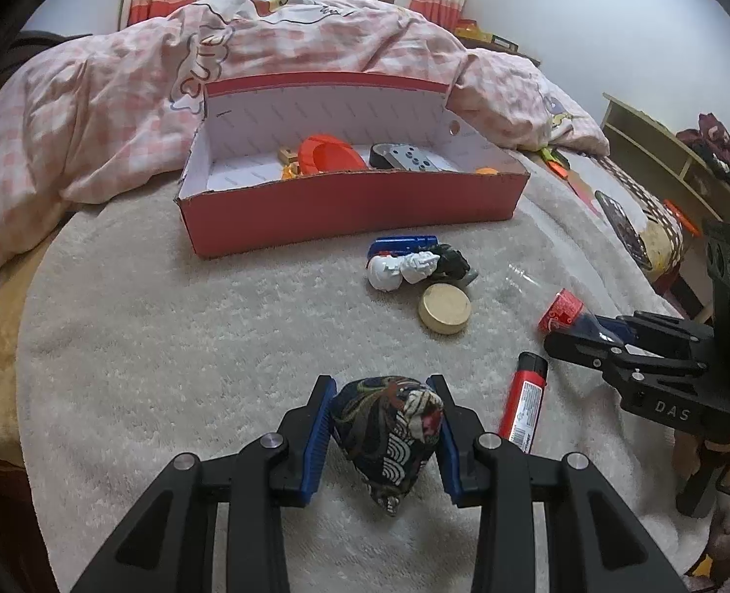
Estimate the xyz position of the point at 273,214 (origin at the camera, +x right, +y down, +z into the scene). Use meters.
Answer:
(-0.058, -0.051, 0.179)

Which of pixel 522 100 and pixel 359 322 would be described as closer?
pixel 359 322

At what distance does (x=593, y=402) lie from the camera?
0.146 m

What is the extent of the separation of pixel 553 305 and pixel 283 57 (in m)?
0.353

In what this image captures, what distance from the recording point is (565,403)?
146 millimetres

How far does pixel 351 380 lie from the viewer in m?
0.145

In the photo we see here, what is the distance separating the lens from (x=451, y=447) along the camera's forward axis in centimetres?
7.5

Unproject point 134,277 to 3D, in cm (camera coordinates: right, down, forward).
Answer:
(-16.2, -1.5, 16.6)

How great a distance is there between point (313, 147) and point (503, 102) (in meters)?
0.322

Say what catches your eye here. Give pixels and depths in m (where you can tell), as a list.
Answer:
- shelf [668, 152]
- dark patterned cloth pouch [387, 432]: 0.080 m
- open red cardboard box [352, 211]: 0.198 m
- beige towel [175, 329]: 0.147 m
- red tube [523, 403]: 0.134 m
- orange lid [328, 154]: 0.233 m

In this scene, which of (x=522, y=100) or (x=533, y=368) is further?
(x=522, y=100)

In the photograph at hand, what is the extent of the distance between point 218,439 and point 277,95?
298 mm

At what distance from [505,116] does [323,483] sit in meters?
0.471

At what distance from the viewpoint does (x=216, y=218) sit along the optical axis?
164 millimetres

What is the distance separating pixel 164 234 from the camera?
196 millimetres

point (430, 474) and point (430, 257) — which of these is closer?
point (430, 474)

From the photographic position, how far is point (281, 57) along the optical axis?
247 millimetres

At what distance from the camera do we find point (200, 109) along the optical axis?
250 millimetres
